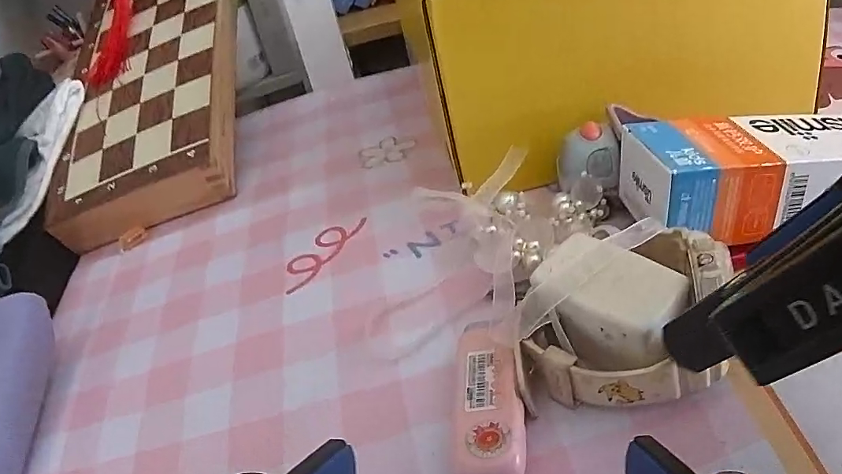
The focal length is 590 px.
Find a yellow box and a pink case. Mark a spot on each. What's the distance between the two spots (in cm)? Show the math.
Yellow box: at (656, 13), depth ≈ 26.2 cm
Pink case: at (490, 436), depth ≈ 19.0 cm
Gap in the image plane ≈ 20.8 cm
Depth gap = 26.2 − 19.0 = 7.2 cm
Total distance = √(gap in the image plane² + depth gap²) = √(20.8² + 7.2²) = 22.0 cm
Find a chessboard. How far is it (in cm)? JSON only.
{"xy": [148, 154], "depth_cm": 33.8}
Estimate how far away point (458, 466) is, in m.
0.19
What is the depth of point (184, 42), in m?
0.38
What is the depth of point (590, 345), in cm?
20.0
